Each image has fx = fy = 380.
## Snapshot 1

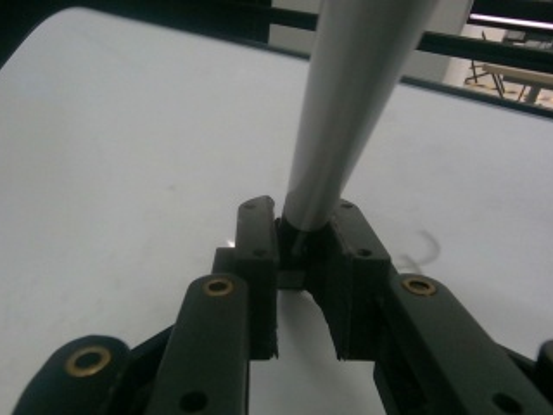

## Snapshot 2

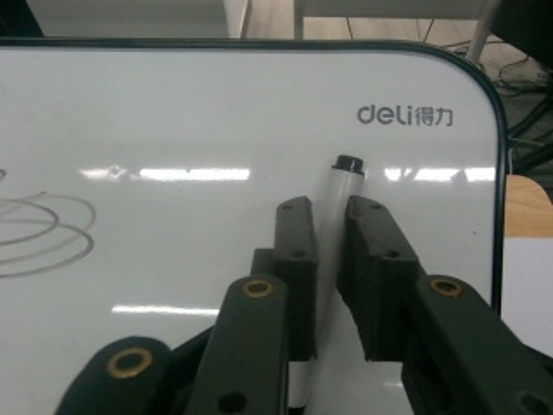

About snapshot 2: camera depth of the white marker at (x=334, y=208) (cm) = 9.2
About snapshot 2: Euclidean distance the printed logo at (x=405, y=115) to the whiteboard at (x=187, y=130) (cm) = 6.9
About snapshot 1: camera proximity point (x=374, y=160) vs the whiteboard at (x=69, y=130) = point (x=374, y=160)
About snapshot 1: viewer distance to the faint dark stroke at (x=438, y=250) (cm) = 11.0
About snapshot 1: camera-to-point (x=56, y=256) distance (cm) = 15.1
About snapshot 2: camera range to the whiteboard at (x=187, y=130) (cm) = 12.2
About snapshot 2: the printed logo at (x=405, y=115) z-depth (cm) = 11.6
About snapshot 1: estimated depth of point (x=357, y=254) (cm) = 7.4
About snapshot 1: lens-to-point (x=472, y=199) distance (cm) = 11.2
